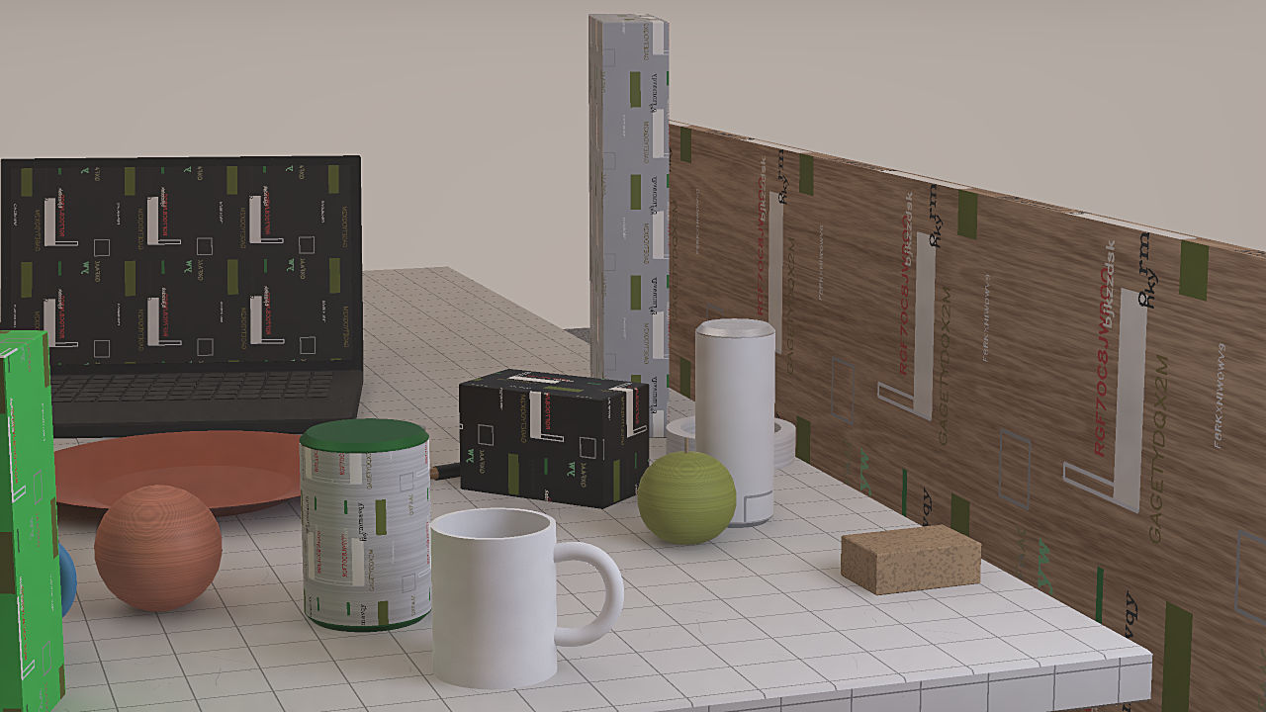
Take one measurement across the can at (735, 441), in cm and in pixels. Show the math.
Actual span ≈ 13.9 cm
Edge pixels: (735, 318), (735, 527)
Span in the image = 527 - 318 = 209 px
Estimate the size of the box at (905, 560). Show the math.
Actual span ≈ 8.5 cm
Edge pixels: (841, 567), (981, 552)
Span in the image = sqrt((981 - 841)^2 + (567 - 552)^2) = 141 px
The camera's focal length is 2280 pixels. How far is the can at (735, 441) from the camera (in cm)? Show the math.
Depth = focal length * actual span / span in the image = 2280 * 13.9 / 209 = 151.6 cm
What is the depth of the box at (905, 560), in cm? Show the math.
Depth = focal length * actual span / span in the image = 2280 * 8.5 / 141 = 137.4 cm
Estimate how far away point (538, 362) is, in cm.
211.0
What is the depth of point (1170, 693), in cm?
171.3
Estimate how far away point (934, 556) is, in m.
1.371
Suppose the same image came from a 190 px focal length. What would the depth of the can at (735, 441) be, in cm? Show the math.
Depth = focal length * actual span / span in the image = 190 * 13.9 / 209 = 12.6 cm
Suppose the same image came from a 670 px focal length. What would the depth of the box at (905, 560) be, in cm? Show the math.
Depth = focal length * actual span / span in the image = 670 * 8.5 / 141 = 40.4 cm
